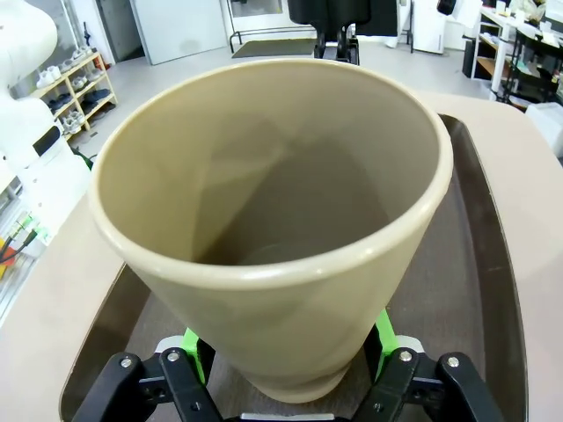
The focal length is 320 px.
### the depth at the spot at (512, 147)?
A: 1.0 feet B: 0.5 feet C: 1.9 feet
A

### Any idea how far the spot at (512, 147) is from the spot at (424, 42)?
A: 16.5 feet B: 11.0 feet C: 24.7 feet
B

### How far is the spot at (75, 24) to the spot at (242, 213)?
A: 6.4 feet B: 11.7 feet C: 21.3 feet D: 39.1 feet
B

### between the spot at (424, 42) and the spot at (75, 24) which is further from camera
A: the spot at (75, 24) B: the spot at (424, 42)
B

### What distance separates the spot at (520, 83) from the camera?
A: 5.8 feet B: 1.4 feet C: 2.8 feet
A

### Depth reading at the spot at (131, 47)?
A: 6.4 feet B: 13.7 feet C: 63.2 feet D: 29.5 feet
B

